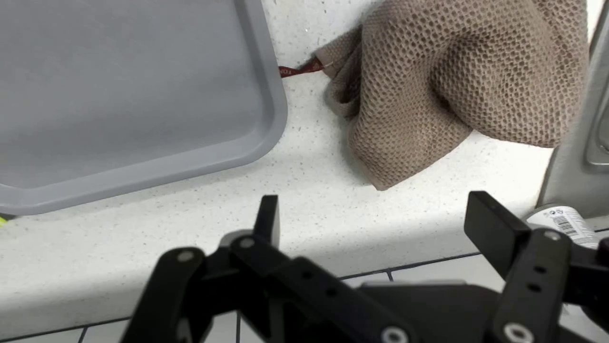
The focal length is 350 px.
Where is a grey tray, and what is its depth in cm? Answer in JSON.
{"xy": [190, 95], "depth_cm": 29.6}
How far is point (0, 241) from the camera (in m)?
0.36
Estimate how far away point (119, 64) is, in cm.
27.5
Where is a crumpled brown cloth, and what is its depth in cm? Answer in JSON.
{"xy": [409, 95], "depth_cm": 29.3}
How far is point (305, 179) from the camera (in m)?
0.37
